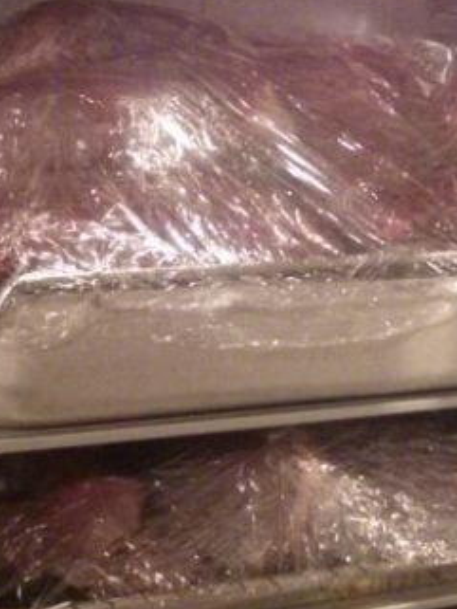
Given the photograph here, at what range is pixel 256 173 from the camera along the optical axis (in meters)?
0.99

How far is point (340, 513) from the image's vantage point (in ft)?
3.47

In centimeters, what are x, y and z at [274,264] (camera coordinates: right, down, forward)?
(3, -3, 92)

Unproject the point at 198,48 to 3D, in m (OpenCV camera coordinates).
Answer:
(-0.02, -0.20, 1.08)

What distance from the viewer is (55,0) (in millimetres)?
1081

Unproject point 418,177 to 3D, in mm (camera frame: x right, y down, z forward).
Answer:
(153, -102, 1067)

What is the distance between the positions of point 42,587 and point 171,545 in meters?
0.10

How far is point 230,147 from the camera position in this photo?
999 millimetres

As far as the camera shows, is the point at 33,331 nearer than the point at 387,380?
Yes

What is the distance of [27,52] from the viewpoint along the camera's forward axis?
1.02m

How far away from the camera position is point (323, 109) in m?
1.08

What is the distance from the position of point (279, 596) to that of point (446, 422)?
0.29 metres

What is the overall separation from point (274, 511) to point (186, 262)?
9.3 inches

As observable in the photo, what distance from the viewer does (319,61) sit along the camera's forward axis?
1135 mm

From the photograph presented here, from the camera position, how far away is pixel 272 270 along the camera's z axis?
92 cm

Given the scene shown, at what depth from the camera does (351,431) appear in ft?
3.74

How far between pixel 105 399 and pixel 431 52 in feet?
1.62

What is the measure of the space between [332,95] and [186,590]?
0.42 metres

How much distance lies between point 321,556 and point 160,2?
60cm

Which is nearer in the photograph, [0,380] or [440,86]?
[0,380]

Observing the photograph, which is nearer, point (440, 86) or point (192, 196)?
point (192, 196)
